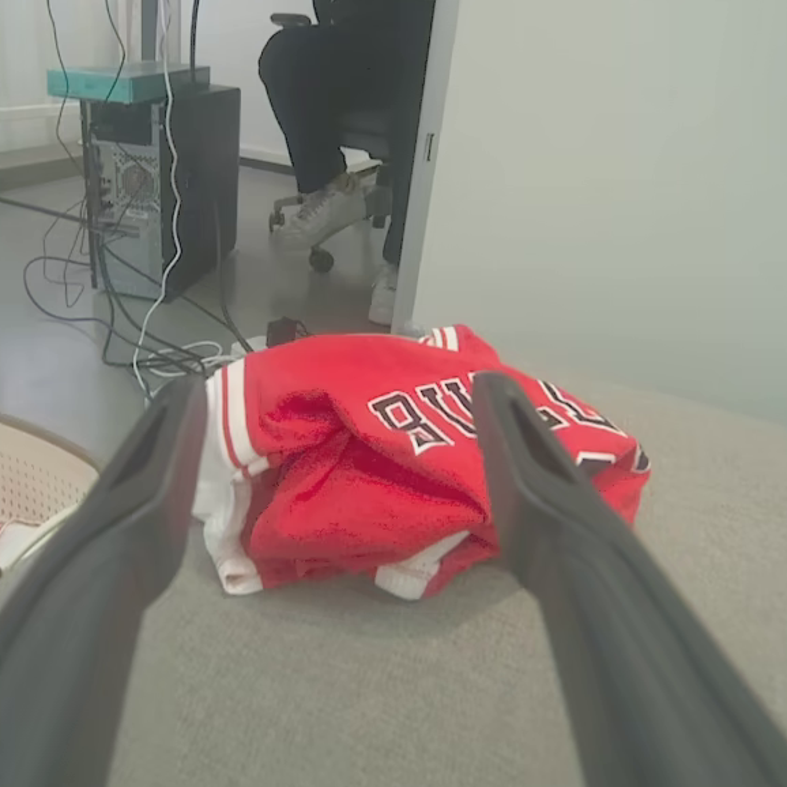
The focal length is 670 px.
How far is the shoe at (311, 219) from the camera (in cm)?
196.4
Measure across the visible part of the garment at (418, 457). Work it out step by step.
Physical span ~ 13.0 cm
Endpoints: (410, 339), (429, 594)
Span in pixels = sqrt((429 - 410)**2 + (594 - 339)**2) = 256 px
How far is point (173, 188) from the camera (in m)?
1.556
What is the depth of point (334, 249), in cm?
222.2
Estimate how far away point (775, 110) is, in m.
0.708
